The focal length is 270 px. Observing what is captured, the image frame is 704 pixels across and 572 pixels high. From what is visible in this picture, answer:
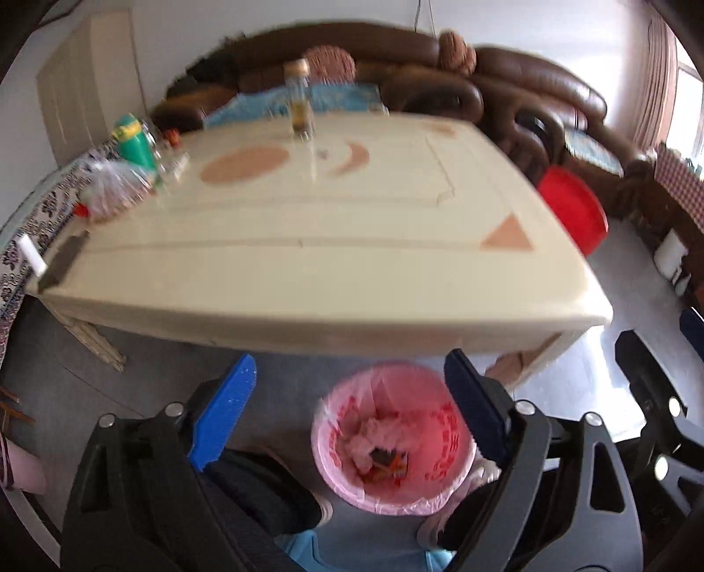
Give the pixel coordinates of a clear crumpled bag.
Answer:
[112,189]

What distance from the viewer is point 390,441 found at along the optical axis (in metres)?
0.47

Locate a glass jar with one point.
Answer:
[299,104]

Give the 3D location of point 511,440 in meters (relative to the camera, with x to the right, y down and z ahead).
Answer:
(0.048, 0.047, 0.061)

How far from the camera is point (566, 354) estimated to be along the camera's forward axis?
0.69 metres

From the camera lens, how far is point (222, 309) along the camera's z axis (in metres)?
0.28

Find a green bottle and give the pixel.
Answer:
(134, 143)

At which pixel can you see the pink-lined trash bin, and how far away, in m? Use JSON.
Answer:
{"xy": [394, 438], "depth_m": 0.469}

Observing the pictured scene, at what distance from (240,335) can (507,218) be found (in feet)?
1.41

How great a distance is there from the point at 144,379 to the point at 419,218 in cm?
92.8

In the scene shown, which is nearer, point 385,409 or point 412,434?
point 412,434

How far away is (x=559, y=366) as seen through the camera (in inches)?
26.27

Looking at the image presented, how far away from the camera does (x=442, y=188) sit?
436 mm

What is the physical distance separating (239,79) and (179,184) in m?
1.49

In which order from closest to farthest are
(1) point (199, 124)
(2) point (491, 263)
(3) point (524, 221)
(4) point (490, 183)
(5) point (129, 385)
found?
(2) point (491, 263) < (3) point (524, 221) < (4) point (490, 183) < (5) point (129, 385) < (1) point (199, 124)

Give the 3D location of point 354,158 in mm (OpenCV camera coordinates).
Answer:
(5, -256, 515)

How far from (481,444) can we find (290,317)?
0.23 metres

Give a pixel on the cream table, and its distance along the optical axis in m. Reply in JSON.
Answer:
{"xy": [308, 247], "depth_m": 0.339}

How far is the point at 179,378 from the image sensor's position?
2.217ft

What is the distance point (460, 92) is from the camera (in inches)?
36.98

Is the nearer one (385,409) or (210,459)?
(210,459)

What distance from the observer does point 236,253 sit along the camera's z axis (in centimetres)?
33.6
